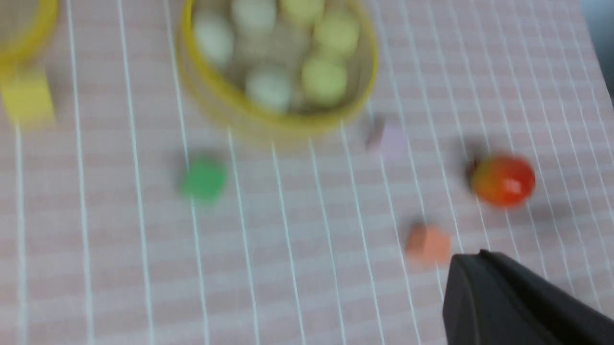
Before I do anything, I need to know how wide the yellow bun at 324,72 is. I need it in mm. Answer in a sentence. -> It's about 51 millimetres across.
